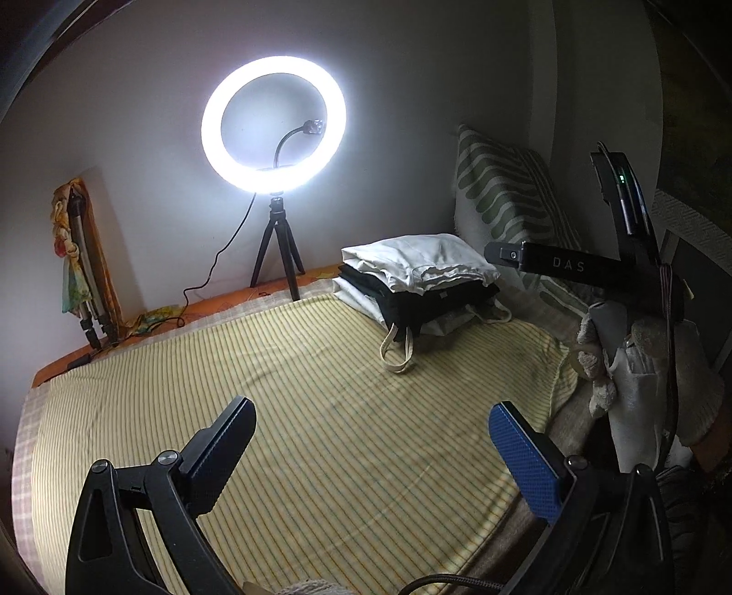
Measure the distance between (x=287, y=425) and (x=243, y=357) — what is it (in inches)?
5.89

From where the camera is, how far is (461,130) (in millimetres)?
691

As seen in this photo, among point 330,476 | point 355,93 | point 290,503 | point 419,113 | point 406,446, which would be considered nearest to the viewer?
point 290,503

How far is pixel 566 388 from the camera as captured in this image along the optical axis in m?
0.34

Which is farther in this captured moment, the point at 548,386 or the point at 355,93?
the point at 355,93

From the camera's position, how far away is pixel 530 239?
678 millimetres

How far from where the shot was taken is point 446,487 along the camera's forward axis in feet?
0.78

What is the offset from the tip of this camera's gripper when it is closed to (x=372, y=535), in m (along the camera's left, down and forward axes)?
(-0.003, 0.164, 0.064)

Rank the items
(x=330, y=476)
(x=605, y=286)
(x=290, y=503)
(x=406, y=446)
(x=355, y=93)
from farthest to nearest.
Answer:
(x=355, y=93) → (x=406, y=446) → (x=330, y=476) → (x=290, y=503) → (x=605, y=286)

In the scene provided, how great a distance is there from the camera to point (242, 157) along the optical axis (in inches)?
16.34

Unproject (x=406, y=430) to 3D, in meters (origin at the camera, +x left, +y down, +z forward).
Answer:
(-0.042, 0.132, 0.299)

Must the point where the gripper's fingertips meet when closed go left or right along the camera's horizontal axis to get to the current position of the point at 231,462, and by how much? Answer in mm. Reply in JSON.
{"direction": "left", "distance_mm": 49}

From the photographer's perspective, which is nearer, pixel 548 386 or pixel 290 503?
pixel 290 503

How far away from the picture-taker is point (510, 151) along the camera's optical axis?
2.529ft

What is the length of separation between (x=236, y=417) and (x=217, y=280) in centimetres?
53.5

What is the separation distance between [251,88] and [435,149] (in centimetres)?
53.3

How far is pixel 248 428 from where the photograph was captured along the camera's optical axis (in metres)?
0.10

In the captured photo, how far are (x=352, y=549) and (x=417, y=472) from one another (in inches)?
4.15

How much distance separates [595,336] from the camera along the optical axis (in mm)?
156

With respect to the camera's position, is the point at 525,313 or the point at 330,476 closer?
the point at 330,476

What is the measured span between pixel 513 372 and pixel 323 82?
57.7 cm

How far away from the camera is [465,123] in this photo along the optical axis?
69.2 centimetres

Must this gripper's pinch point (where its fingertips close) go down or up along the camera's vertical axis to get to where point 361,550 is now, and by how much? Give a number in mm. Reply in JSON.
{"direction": "down", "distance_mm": 173}

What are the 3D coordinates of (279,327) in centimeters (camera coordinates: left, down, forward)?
(15.3, 2.3, 46.0)

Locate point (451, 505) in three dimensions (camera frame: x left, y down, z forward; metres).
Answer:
(-0.080, 0.186, 0.219)

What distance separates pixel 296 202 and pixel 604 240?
117.5 centimetres

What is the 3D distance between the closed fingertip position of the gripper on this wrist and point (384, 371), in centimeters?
25.3
